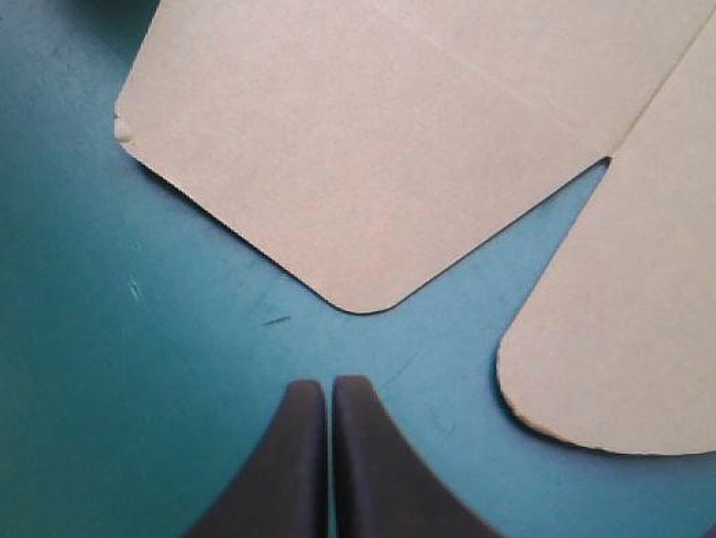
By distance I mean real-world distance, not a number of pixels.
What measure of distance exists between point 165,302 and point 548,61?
166 millimetres

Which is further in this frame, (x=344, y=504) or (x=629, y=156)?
(x=629, y=156)

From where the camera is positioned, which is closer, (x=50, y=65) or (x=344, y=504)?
(x=344, y=504)

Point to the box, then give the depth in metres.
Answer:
[358,159], 0.250 metres

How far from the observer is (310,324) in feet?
0.76

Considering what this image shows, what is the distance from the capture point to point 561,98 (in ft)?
0.84

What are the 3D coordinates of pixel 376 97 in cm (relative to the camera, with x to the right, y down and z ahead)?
(0.7, -6.5, 25.7)

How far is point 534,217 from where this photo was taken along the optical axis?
0.24 metres

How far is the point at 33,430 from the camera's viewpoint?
0.736 feet

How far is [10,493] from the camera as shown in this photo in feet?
0.72

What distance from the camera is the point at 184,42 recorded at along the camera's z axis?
0.874 feet

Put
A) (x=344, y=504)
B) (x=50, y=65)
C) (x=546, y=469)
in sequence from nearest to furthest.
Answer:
(x=344, y=504)
(x=546, y=469)
(x=50, y=65)

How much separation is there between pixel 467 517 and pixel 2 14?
285 mm

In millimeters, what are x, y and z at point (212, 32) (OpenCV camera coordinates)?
(-58, -94, 268)

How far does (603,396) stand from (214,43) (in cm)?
19.1

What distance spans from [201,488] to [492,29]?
19.6cm

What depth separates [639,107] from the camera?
0.831 feet

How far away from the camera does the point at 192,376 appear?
228 mm
